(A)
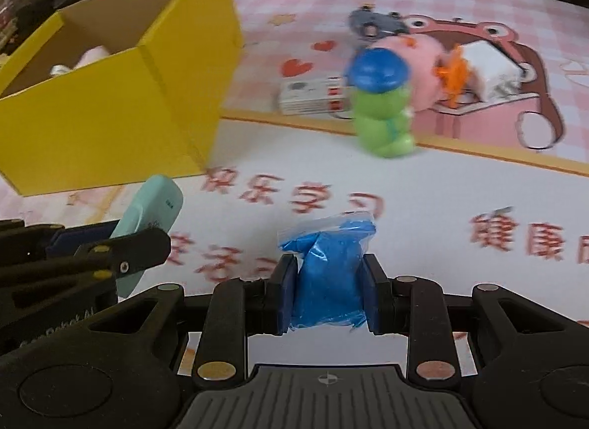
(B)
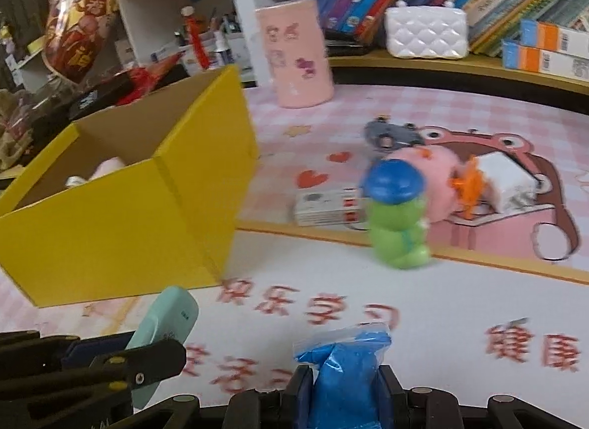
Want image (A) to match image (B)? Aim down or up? up
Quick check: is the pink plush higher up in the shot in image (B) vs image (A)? no
